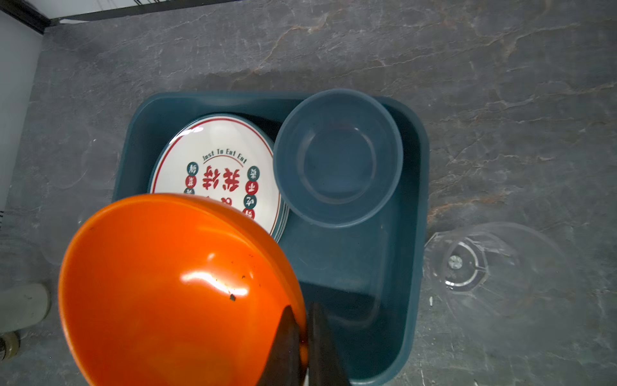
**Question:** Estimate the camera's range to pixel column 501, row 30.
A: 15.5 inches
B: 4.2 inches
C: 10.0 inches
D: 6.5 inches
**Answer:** C: 10.0 inches

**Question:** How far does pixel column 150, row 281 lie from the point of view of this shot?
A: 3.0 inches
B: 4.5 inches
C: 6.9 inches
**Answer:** B: 4.5 inches

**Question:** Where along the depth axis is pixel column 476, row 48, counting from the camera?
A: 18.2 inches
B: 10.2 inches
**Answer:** B: 10.2 inches

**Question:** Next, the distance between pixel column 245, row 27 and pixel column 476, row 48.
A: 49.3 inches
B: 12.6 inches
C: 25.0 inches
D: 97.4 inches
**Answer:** B: 12.6 inches

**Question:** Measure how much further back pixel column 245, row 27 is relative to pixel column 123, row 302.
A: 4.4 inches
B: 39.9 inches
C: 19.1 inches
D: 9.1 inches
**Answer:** D: 9.1 inches

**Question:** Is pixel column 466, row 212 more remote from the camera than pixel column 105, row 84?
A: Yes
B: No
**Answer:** B: No

